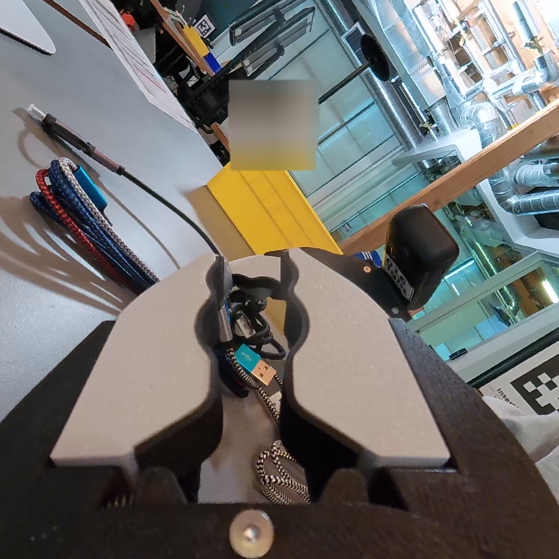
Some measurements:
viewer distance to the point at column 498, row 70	382 cm
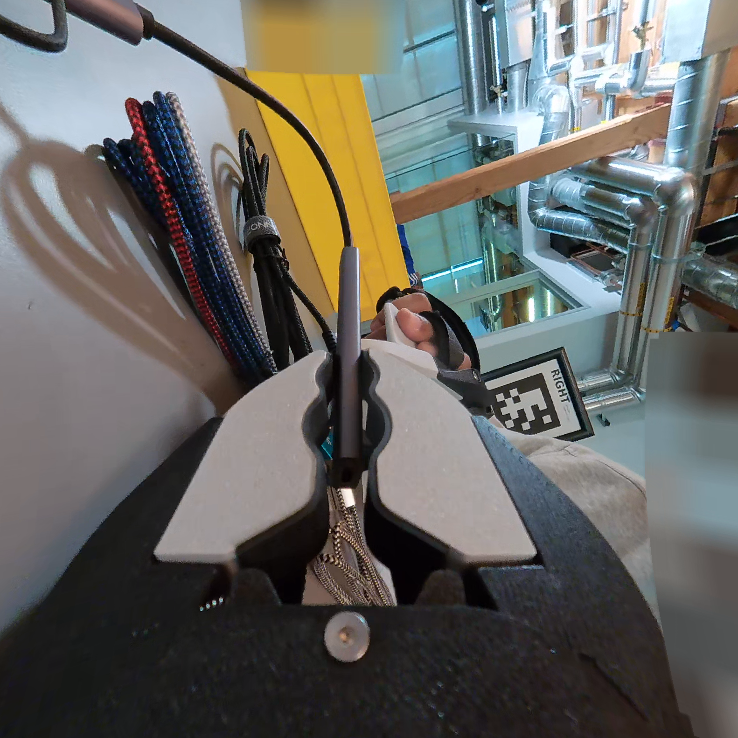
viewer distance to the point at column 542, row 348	339 cm
